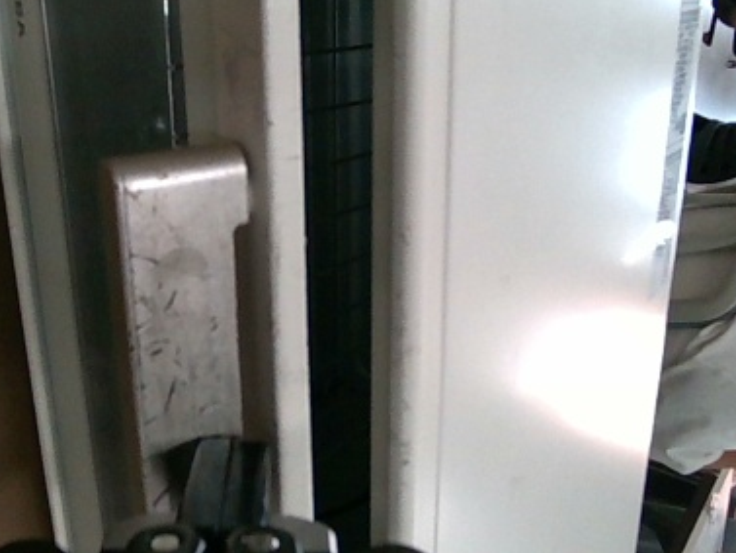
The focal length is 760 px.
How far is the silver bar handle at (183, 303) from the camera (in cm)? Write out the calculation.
Physical span ≈ 5.6 cm
Edge pixels: (175, 152), (191, 438)
Span in the image = sqrt((191 - 175)^2 + (438 - 152)^2) = 286 px
Depth = focal length * physical span / span in the image = 760 * 5.6 / 286 = 14.9 cm
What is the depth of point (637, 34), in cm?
23.6
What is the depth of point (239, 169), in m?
0.14
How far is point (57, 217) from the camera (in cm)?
25.5
